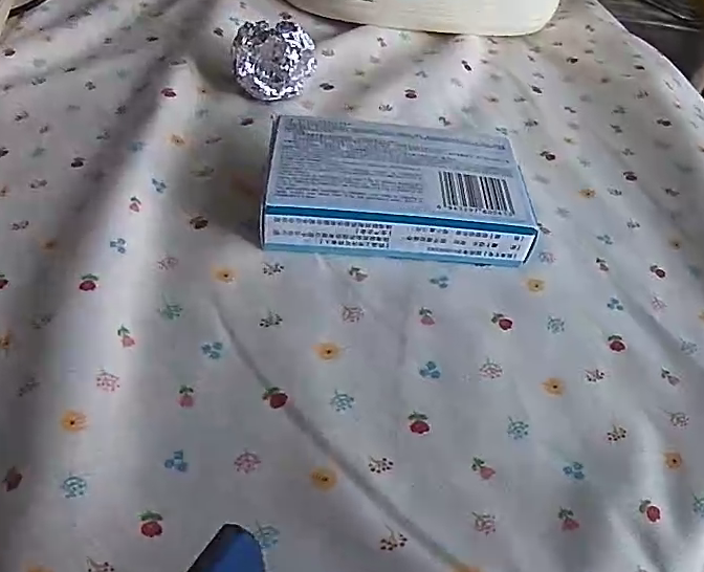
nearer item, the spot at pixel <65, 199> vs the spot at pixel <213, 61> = spot at pixel <65, 199>
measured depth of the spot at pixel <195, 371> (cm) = 20.3
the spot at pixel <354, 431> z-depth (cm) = 19.4
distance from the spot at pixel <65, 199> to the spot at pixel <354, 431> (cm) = 15.9
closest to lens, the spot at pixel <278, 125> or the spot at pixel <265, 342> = spot at pixel <265, 342>
